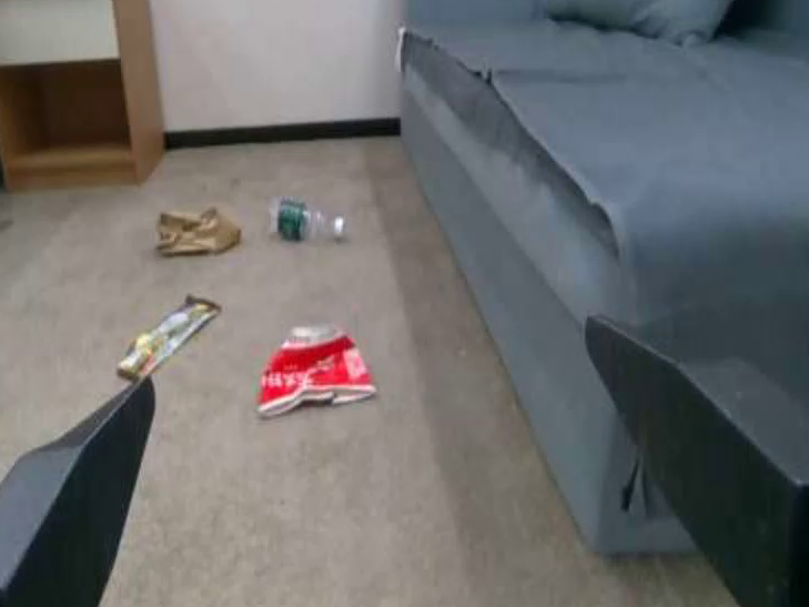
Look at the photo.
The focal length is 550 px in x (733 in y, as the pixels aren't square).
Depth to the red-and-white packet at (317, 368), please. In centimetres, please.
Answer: About 77.8 cm
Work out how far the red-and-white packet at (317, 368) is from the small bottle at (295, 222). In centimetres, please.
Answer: About 44.7 cm
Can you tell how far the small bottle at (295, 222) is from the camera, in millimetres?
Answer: About 1182 mm
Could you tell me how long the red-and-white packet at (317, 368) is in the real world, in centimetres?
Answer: About 14.6 cm
